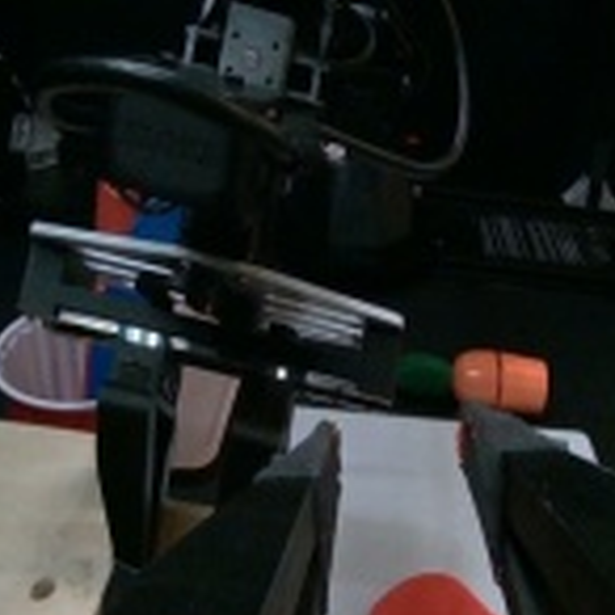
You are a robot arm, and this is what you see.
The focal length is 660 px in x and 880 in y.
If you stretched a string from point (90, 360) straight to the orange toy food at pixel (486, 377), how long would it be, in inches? 11.5
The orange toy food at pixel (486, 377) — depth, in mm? 515
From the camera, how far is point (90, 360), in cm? 39.9
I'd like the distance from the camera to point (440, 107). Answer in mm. 865
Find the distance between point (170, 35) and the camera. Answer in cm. 86.4
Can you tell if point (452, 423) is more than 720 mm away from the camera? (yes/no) No
